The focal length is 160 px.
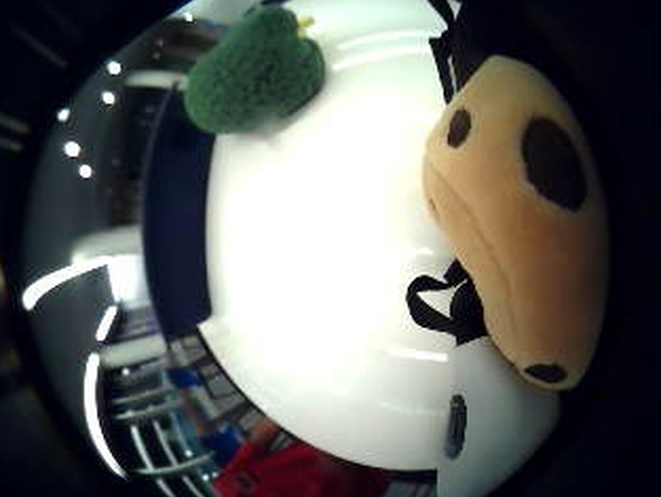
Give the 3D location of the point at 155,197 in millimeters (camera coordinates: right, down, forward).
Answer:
(-208, -60, 118)

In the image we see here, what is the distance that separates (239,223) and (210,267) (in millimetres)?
114

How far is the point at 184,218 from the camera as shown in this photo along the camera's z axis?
164mm

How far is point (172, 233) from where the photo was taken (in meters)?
0.151

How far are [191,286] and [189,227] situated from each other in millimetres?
93

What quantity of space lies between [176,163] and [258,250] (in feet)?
0.553

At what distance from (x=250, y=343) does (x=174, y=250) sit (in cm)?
16.5

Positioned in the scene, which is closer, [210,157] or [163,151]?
[163,151]

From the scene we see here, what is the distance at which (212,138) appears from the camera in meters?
0.167

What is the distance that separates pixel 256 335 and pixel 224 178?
0.650 feet

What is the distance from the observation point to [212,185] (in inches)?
7.16

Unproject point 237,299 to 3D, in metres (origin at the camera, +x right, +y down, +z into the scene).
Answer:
(-0.111, 0.065, 0.176)

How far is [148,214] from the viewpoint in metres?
0.112

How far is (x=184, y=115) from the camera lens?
11.7 centimetres

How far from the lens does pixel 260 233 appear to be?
0.142 meters

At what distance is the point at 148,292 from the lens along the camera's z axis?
0.407 feet

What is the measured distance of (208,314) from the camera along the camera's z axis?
0.216m

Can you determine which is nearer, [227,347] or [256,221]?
[256,221]

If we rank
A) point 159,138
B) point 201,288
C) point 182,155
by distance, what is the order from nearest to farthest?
point 159,138 → point 182,155 → point 201,288

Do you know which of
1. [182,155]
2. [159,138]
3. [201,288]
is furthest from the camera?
[201,288]

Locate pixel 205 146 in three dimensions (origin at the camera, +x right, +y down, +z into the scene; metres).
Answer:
(-0.172, -0.148, 0.163)

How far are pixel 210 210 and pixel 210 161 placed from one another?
0.247 feet

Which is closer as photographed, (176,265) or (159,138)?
(159,138)
